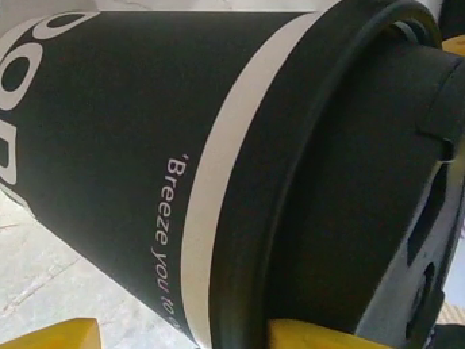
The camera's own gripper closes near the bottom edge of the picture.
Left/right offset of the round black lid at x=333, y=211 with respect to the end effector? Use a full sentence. Seen from the wrist camera, the round black lid at x=333, y=211 is offset from the fingertips by 0.024 m right.
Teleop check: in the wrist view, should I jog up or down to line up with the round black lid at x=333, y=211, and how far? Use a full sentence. In gripper coordinates, the vertical delta from the gripper's pointing axis to the round black lid at x=333, y=211 is 0.026 m up.
